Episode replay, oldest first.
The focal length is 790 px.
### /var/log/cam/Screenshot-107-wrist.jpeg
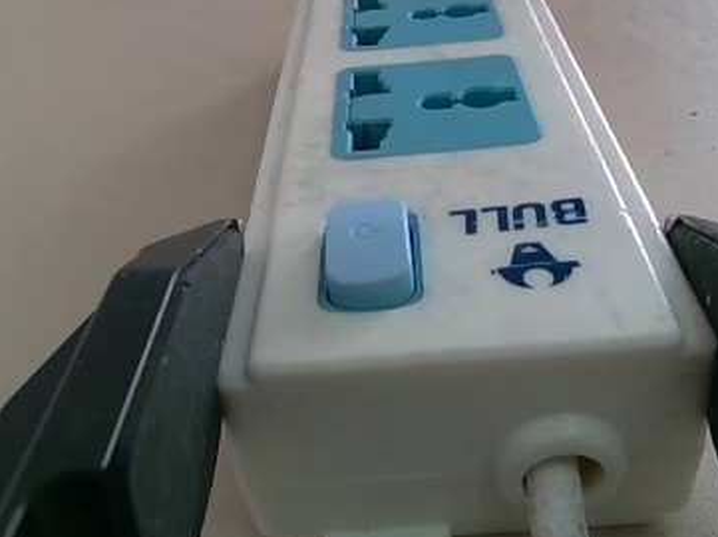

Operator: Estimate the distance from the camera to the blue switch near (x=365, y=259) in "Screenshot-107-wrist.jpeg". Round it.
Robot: around 9 cm
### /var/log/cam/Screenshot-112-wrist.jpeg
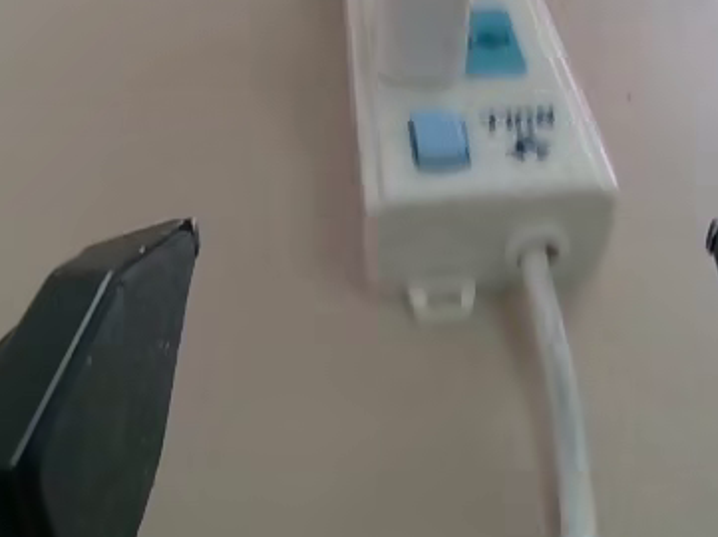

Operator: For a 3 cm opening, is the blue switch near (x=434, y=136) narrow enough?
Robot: yes
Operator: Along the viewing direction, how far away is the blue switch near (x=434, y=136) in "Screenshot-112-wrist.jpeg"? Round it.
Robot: around 18 cm
